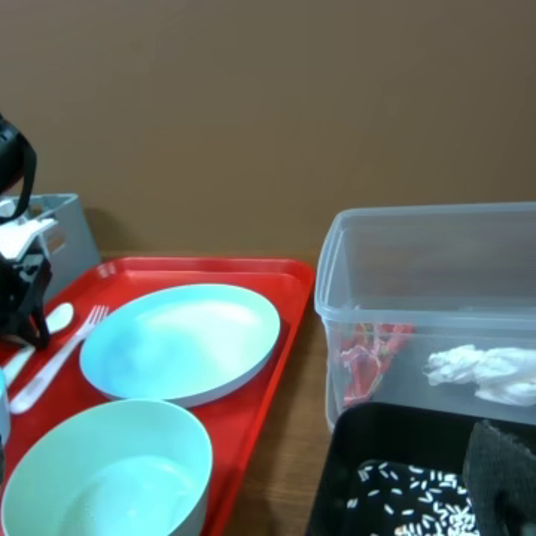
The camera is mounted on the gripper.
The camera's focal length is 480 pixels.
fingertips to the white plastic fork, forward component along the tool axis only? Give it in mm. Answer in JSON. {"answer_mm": 253}
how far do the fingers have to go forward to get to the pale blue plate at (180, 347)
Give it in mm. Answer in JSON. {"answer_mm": 310}
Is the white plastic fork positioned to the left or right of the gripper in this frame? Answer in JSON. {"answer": "left"}
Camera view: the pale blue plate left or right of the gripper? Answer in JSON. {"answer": "left"}
